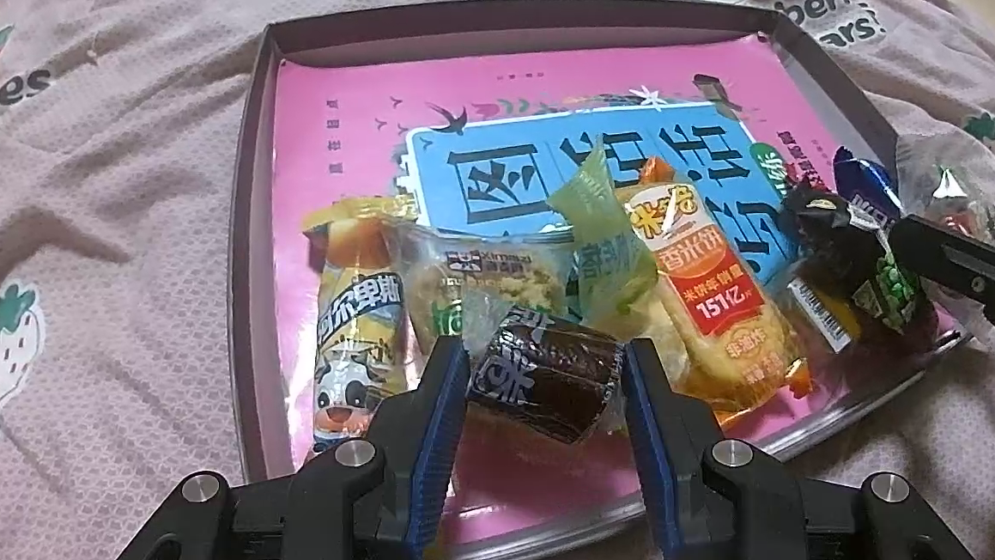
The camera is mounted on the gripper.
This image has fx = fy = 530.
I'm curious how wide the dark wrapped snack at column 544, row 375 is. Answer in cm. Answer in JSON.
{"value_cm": 2.8}
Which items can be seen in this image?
A box lid, several packaged snacks, a patterned fabric and the dark jaws of a gripper are visible.
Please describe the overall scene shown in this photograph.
A shallow box lid with a pink interior rests on a pale fabric decorated with strawberry prints and holds an assortment of packaged snacks. Two dark gripper jaws reach in from the bottom of the view, with a dark brown item in clear wrapping positioned between their tips. Part of another dark mechanical piece is visible at the right edge.
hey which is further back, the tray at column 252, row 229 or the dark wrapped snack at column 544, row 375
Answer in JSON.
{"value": "tray"}
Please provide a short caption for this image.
Gripper at a box of wrapped snacks
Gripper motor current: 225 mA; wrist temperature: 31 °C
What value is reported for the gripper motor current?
225 mA
